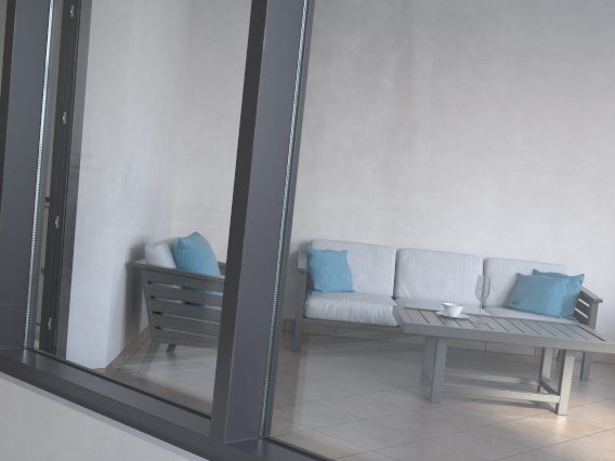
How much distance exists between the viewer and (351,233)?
2.36 meters

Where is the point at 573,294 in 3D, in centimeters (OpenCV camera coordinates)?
(54, 13, 193)

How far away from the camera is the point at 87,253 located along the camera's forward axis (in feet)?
10.4

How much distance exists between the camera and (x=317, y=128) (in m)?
2.45

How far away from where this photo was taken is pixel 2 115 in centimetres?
331

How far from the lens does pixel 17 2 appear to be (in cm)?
328

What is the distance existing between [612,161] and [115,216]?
5.54 feet

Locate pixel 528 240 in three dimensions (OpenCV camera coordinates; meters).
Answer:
(0.47, 0.02, 2.01)

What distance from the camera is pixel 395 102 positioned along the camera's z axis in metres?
2.28

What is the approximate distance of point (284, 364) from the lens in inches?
98.6

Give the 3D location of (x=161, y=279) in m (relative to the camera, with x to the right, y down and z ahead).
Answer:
(-0.43, 0.15, 2.88)

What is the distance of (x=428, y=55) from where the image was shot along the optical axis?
222 cm

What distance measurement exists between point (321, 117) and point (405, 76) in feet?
0.92

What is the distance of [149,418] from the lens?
269 cm

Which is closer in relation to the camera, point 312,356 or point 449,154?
point 449,154

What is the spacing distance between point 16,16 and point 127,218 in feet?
2.72

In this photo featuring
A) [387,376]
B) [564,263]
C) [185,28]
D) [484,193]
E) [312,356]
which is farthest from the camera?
[185,28]

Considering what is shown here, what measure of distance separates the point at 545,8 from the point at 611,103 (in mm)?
262

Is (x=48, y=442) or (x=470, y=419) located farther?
(x=48, y=442)

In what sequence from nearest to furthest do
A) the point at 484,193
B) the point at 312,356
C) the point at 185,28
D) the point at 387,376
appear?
the point at 484,193 → the point at 387,376 → the point at 312,356 → the point at 185,28

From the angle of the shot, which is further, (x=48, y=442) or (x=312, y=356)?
(x=48, y=442)

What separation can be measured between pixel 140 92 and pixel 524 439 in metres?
1.63

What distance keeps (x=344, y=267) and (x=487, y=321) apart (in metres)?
0.44
